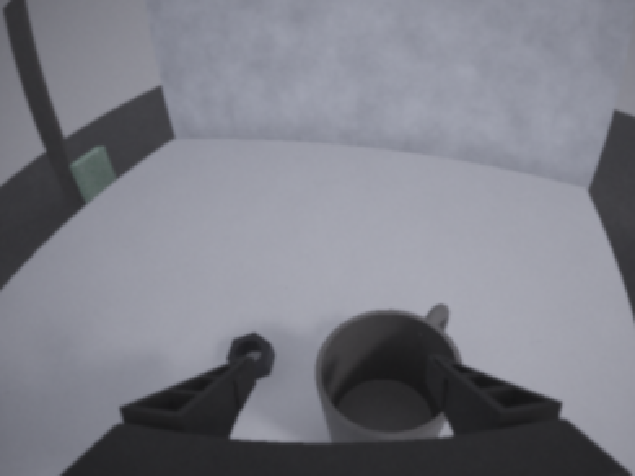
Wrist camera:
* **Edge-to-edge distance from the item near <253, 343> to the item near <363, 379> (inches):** 2 inches
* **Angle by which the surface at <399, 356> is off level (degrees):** 90 degrees
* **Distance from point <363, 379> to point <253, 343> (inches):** 4 inches
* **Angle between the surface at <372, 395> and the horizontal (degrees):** 0 degrees
